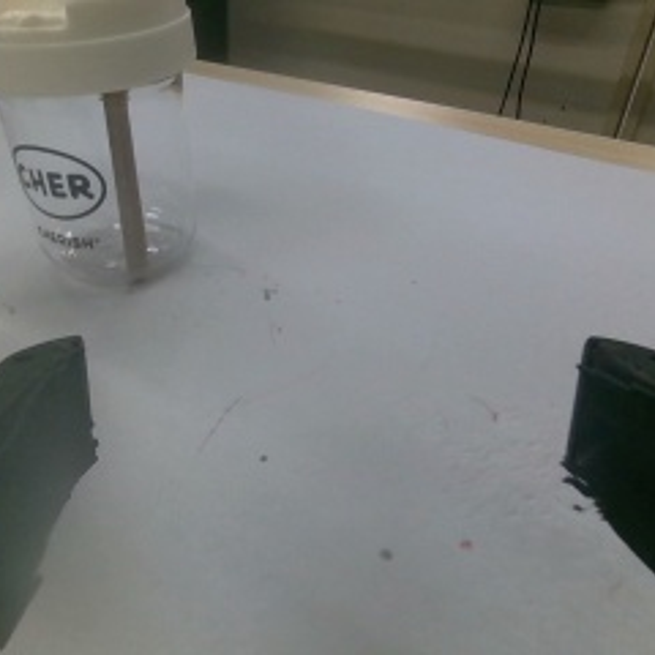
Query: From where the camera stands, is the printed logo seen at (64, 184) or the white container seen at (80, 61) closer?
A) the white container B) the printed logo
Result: A)
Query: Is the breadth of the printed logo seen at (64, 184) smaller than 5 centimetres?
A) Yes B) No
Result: A)
